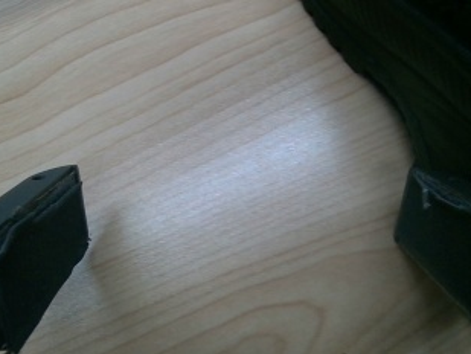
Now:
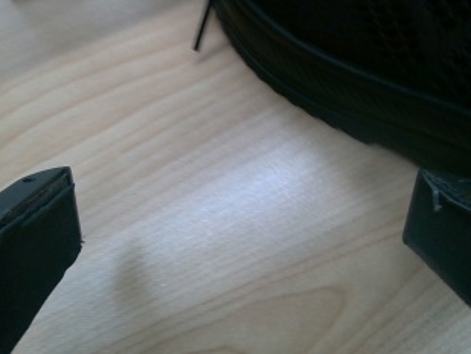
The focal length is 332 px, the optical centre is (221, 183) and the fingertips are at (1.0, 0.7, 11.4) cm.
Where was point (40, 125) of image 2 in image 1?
[87, 57]
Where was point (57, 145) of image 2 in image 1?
[108, 79]
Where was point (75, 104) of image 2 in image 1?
[125, 35]
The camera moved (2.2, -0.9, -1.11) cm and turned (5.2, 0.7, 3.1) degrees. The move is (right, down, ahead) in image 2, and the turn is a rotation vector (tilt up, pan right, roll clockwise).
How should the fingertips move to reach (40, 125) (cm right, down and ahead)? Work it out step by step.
Same point in image 1: (87, 57)
Lens distortion: small
With the camera's turn undone = (87, 57) rotated by (-5.2, -0.7, -3.1) degrees = (80, 97)
Shift in x = 80 - 40 = 40 px
Pixels from centre = 80 - 221 = -141 px
Depth = (focal length * move right - pixels from centre * move ahead) / shift = (332 * 2.2 - (-141) * (-1.11)) / 40 = (730.4 - 156.51) / 40 = 573.89 / 40 = 14.3 cm
Right of the camera = (x - centre x) * depth / focal length = (40 - 221) * 14.3 / 332 = -7.8 cm
Down from the camera = (y - centre y) * depth / focal length = (125 - 183) * 14.3 / 332 = -2.5 cm
Offset = (right, down, depth) - fingertips = (-7.8, -2.5, 14.3) - (1.0, 0.7, 11.4) = (-8.8, -3.2, 2.9) cm
Would closing now pinch that exact spot? no
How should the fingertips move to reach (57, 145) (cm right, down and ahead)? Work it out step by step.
Same point in image 1: (108, 79)
Lens distortion: small
With the camera's turn undone = (108, 79) rotated by (-5.2, -0.7, -3.1) degrees = (102, 117)
Shift in x = 102 - 57 = 45 px
Pixels from centre = 102 - 221 = -119 px
Depth = (focal length * move right - pixels from centre * move ahead) / shift = (332 * 2.2 - (-119) * (-1.11)) / 45 = (730.4 - 132.09) / 45 = 598.31 / 45 = 13.3 cm
Right of the camera = (x - centre x) * depth / focal length = (57 - 221) * 13.3 / 332 = -6.6 cm
Down from the camera = (y - centre y) * depth / focal length = (145 - 183) * 13.3 / 332 = -1.5 cm
Offset = (right, down, depth) - fingertips = (-6.6, -1.5, 13.3) - (1.0, 0.7, 11.4) = (-7.6, -2.2, 1.9) cm
Would closing now pinch that exact spot? no
